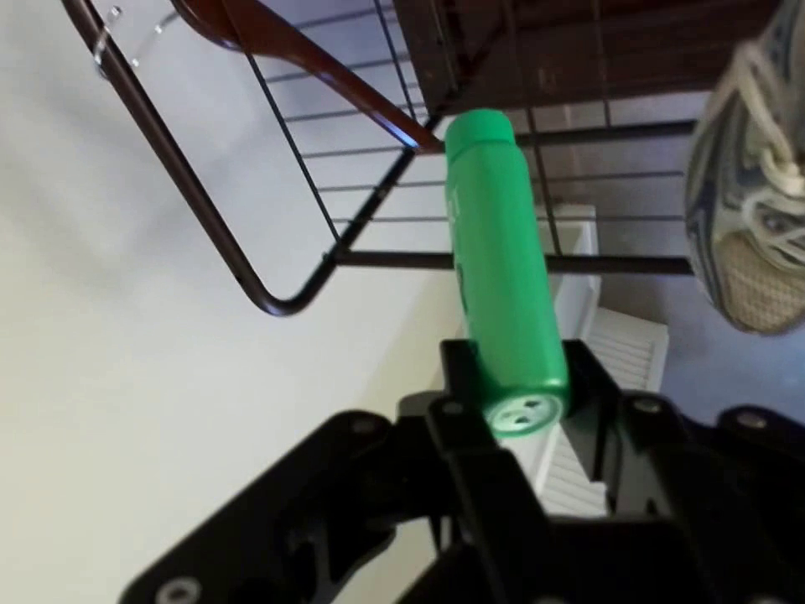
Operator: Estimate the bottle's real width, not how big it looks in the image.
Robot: Approx. 2.3 centimeters.
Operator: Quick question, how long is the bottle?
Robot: Approx. 9.6 centimeters.
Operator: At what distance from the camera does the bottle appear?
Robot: Approx. 16.0 centimeters.
